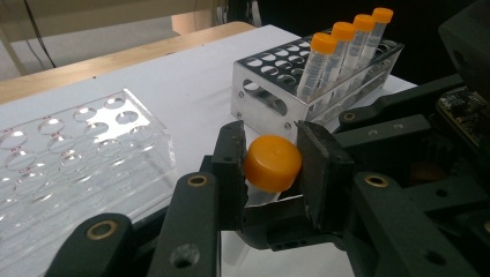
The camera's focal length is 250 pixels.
Input: is the orange cap seen at (273, 158) thinner than 4 centimetres across
Return a boolean.
Output: True
Input: between the orange cap seen at (273, 158) and the perforated metal rack seen at (267, 106) which is further from camera
Output: The perforated metal rack
